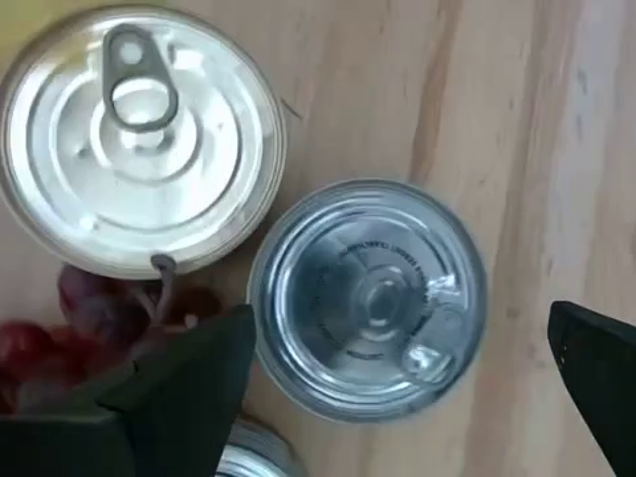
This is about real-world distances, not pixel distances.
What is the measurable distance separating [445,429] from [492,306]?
0.057m

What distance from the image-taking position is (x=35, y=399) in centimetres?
12.4

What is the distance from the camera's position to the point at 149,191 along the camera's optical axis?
12.8cm

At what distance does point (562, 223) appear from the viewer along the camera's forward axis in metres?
0.185

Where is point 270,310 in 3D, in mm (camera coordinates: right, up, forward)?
(-15, -23, 141)

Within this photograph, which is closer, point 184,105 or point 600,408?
point 600,408

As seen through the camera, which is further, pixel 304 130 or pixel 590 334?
pixel 304 130

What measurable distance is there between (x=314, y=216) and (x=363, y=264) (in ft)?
0.074

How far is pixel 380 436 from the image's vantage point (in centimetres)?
17.5

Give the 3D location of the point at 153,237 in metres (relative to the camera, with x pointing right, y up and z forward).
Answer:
(-0.048, 0.000, 0.130)

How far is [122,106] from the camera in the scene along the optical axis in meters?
0.123

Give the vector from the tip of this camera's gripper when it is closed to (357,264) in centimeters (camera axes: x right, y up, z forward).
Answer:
(-0.8, 1.2, 3.5)

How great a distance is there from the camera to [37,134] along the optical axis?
126mm

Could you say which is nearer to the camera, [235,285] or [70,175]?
[70,175]

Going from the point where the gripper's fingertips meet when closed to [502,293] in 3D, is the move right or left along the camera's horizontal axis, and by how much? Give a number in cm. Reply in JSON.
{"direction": "right", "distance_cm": 6.0}

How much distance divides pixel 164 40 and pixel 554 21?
0.170 meters

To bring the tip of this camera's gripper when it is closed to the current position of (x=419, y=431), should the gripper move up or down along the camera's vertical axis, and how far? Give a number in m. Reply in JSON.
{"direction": "down", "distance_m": 0.061}

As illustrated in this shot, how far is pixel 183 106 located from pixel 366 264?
0.240 ft

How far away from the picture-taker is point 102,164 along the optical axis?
12.6 centimetres

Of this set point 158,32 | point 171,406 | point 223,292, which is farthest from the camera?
point 223,292

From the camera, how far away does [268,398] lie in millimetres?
173

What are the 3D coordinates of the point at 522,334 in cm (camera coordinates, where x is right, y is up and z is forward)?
(9.1, -4.3, 18.2)

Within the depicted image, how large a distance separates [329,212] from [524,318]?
0.106m

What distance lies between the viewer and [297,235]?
142mm

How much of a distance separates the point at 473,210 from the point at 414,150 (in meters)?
0.037

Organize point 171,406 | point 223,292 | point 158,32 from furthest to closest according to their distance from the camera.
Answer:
1. point 223,292
2. point 158,32
3. point 171,406

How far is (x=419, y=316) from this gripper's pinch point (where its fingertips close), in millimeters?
39
